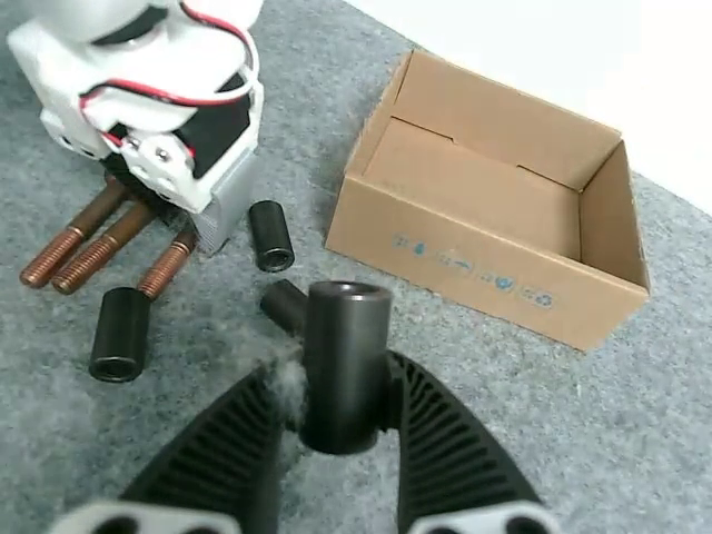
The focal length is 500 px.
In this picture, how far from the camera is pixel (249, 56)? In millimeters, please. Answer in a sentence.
I'd estimate 172 millimeters.

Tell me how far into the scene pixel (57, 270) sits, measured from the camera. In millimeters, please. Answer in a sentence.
The depth is 213 millimeters.

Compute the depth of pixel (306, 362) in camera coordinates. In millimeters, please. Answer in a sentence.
Its depth is about 108 millimeters.

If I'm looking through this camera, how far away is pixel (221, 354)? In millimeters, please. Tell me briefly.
About 209 millimeters from the camera.

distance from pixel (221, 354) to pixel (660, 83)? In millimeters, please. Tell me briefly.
Estimated: 373 millimeters.

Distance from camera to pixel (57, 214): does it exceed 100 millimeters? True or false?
true

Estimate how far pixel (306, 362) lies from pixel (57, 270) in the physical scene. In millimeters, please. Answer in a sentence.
That's roughly 159 millimeters.

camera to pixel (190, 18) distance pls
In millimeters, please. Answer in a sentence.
I'd say 158 millimeters.

